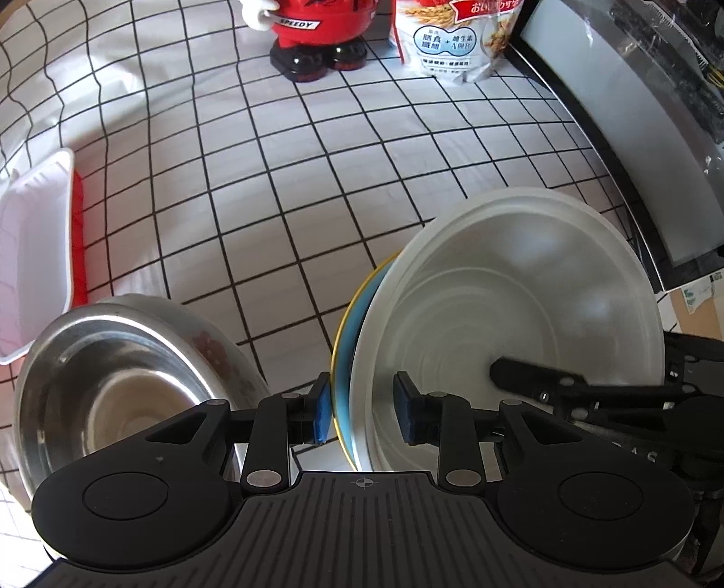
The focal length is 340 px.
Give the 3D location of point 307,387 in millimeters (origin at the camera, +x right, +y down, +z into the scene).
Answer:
(-36, 57, 211)

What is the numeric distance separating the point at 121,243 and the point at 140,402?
0.125m

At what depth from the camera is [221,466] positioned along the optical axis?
0.071m

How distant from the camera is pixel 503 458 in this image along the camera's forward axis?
7.2 cm

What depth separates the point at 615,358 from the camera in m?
0.133

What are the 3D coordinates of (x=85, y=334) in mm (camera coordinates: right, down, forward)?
(-160, 21, 146)

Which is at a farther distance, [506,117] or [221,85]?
[506,117]

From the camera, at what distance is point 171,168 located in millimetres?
235

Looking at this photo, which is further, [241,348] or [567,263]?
[241,348]

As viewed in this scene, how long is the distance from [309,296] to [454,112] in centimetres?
22.8

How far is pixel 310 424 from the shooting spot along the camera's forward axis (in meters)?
0.096

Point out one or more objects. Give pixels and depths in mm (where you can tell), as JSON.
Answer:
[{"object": "checked tablecloth", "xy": [271, 180], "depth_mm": 243}, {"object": "steel bowl", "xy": [121, 388], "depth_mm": 178}, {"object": "black-framed panel", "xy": [634, 135]}, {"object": "cereal bag", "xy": [457, 35], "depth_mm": 229}, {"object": "white bowl", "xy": [511, 316], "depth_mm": 165}]

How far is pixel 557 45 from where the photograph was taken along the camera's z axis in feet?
0.854

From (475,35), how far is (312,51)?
0.508 feet

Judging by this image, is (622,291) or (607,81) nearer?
(622,291)

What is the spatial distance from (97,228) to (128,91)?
5.22 inches

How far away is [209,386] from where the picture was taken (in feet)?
0.468

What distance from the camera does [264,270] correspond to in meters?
0.226
